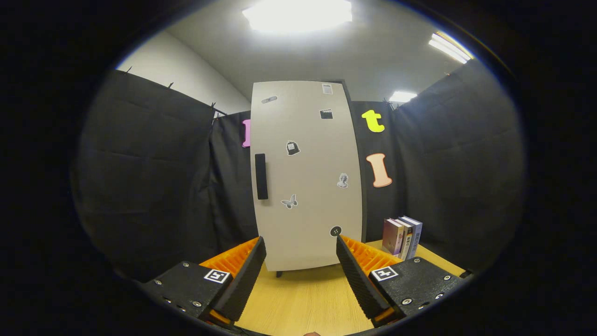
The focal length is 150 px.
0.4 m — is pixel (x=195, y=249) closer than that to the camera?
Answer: Nope.
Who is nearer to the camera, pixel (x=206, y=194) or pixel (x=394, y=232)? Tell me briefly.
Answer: Out of pixel (x=206, y=194) and pixel (x=394, y=232), closest to the camera is pixel (x=394, y=232).
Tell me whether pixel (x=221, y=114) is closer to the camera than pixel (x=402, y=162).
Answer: Nope.
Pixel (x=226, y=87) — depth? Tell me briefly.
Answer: The depth of pixel (x=226, y=87) is 1.680 m.
